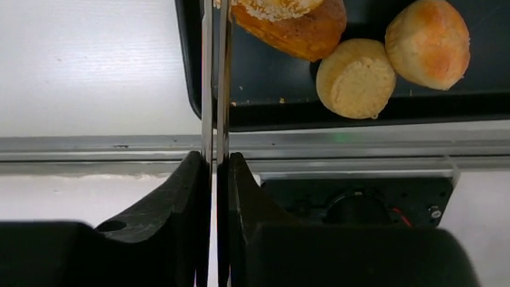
- estimated width of the bread at pixel column 427, row 35: 6.5 cm
